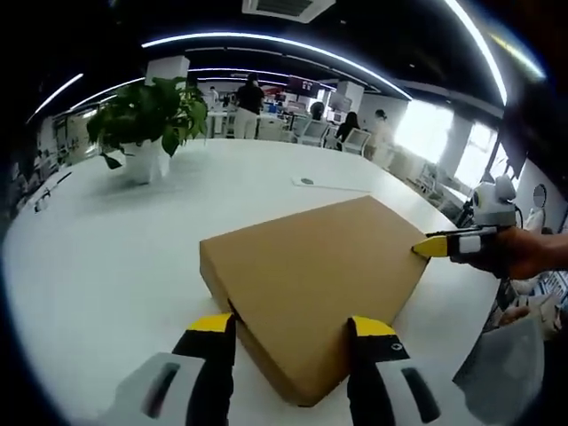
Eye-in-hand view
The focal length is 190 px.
Query: Quick one: how much further out is the spot at pixel 150,247 than the plain brown cardboard shoe box seen at 311,284?
Result: About 11.2 centimeters.
Query: Quick one: how much further out is the spot at pixel 196,218 than the spot at pixel 419,301?
Result: About 6.4 centimeters.
Query: Quick one: how much further out is the spot at pixel 303,132 than the spot at pixel 397,249?
Result: About 216.4 centimeters.
Query: camera to the spot at pixel 157,335 distance pls
Result: About 14.7 centimeters.
